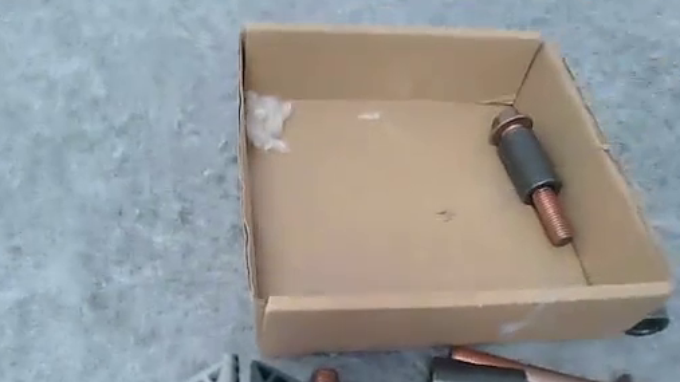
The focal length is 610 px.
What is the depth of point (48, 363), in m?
0.212
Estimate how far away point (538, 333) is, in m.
0.220
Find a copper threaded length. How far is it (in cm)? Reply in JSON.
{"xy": [546, 201], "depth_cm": 25.4}
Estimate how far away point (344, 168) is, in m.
0.268
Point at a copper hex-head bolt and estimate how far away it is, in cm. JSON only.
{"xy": [527, 164], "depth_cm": 25.7}
